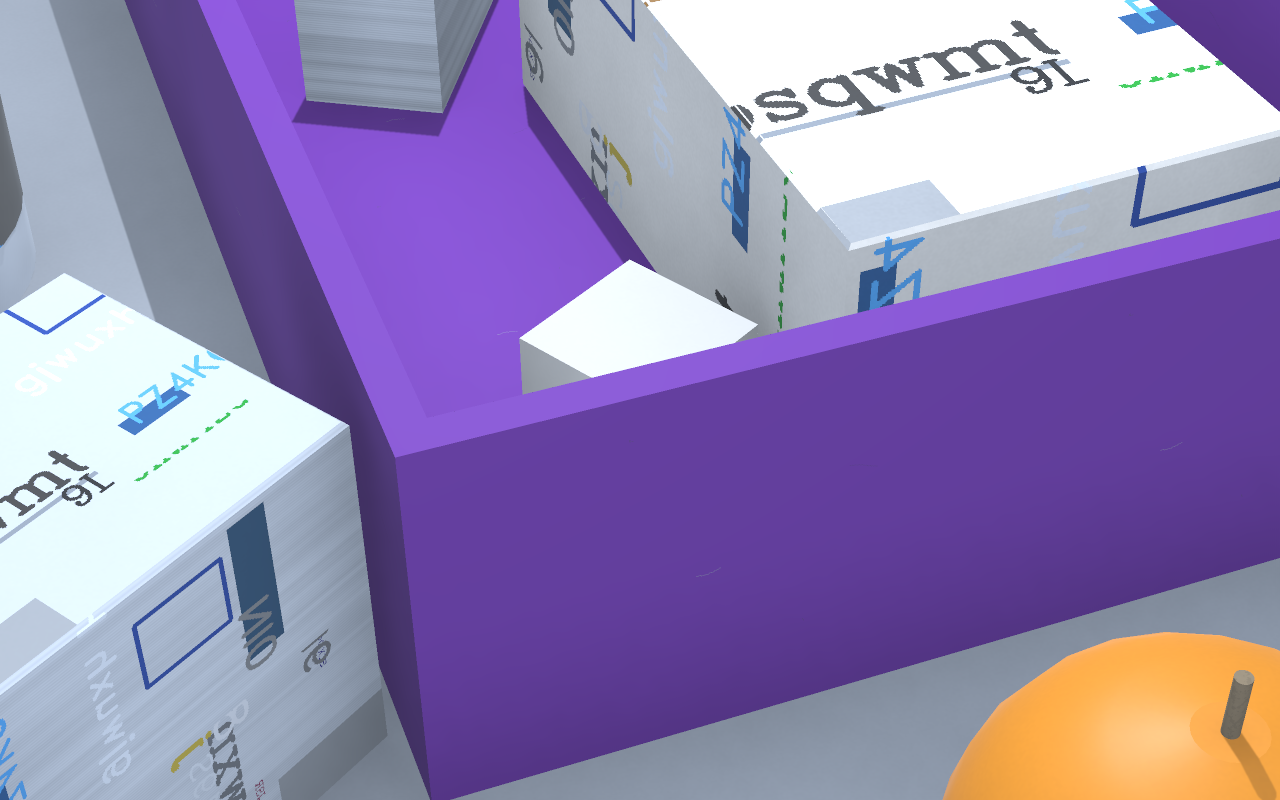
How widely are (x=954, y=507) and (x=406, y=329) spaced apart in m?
0.134

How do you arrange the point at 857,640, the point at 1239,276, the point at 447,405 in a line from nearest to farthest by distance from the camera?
the point at 1239,276, the point at 857,640, the point at 447,405

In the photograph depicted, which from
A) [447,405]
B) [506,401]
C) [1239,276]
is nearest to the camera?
[506,401]

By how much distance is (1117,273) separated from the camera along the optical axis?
33.5cm

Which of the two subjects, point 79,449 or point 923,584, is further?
point 923,584

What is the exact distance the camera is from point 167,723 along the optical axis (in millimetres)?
312

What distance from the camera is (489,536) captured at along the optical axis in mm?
321

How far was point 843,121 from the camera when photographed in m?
0.386

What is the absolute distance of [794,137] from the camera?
383 mm

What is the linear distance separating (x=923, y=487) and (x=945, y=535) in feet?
0.043

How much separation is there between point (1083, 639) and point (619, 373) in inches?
4.34

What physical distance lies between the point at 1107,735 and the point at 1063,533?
9.0cm

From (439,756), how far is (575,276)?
13.6 centimetres

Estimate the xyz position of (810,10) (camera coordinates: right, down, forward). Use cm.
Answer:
(3.2, -7.3, 41.5)

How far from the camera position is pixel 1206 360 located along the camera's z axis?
0.354 metres

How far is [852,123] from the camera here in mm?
386

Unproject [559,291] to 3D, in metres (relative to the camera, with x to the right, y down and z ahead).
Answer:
(-0.016, -0.022, 0.450)

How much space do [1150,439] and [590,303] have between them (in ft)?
0.337

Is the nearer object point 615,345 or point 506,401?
point 506,401

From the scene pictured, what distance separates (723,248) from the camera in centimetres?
41.3

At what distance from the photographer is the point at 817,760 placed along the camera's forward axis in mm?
360

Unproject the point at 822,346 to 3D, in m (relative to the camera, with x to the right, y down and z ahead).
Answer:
(0.027, -0.008, 0.323)

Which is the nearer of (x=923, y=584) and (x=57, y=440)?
(x=57, y=440)
